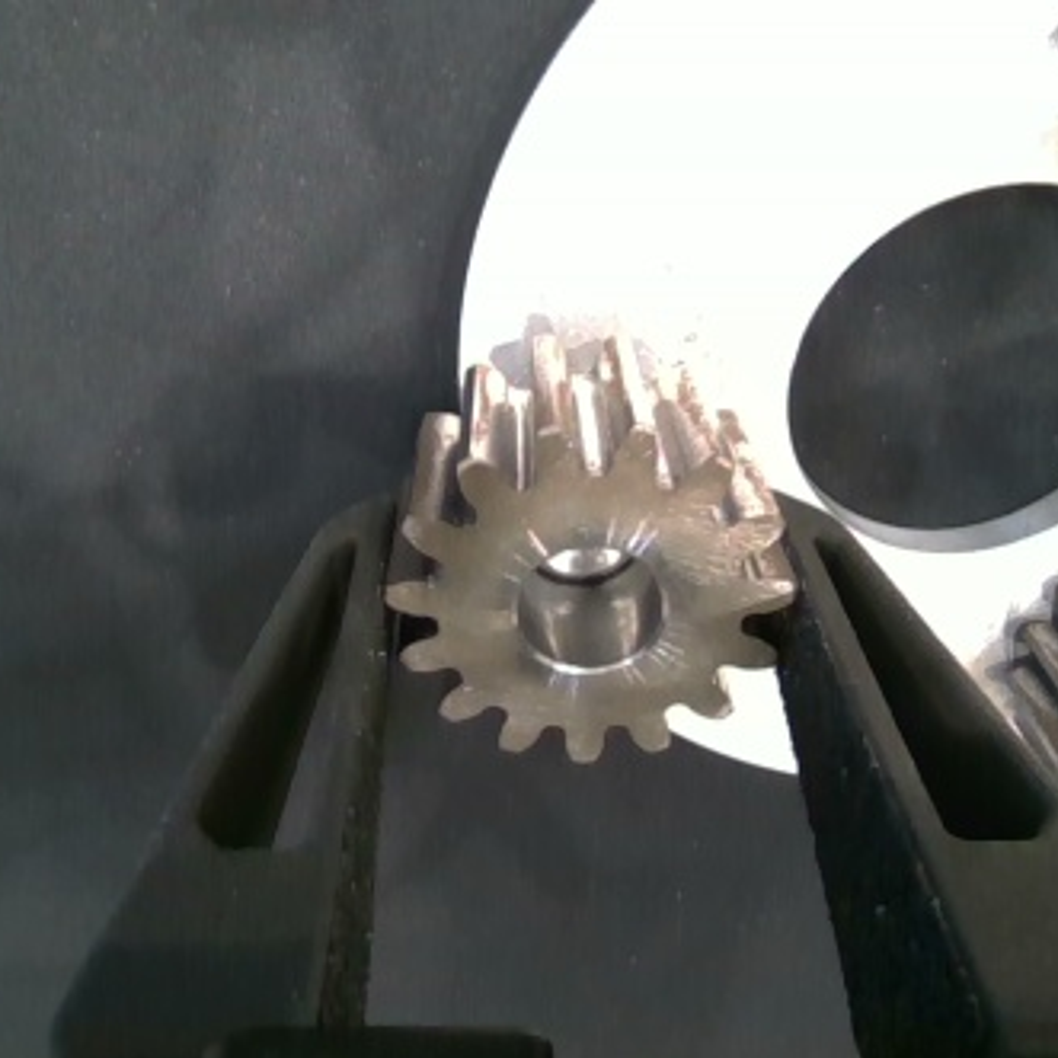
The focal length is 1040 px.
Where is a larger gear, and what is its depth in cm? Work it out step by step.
Position in the image: (596, 522)
Edges: (408, 509), (790, 591)
Apparent size = √((790 - 408)² + (591 - 509)²) = 391 px
True size ≈ 3.9 cm
Distance from the camera = focal length × true size / apparent size = 1040 × 3.9 / 391 = 10.4 cm
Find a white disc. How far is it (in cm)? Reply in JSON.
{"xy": [752, 129], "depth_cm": 12.5}
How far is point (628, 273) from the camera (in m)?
0.135
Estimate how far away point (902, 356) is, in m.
0.143
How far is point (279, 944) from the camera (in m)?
0.069
